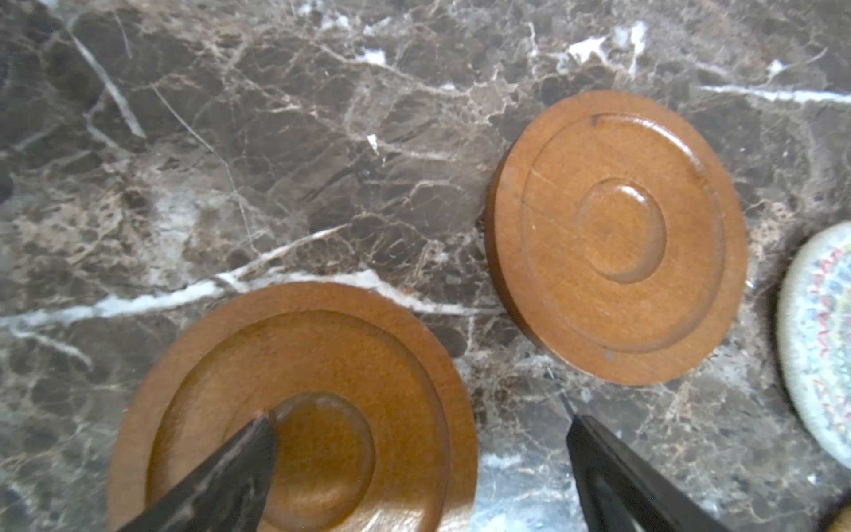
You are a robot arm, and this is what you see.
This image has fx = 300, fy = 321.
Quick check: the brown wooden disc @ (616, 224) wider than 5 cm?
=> yes
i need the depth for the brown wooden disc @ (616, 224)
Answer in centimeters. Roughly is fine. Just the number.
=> 12
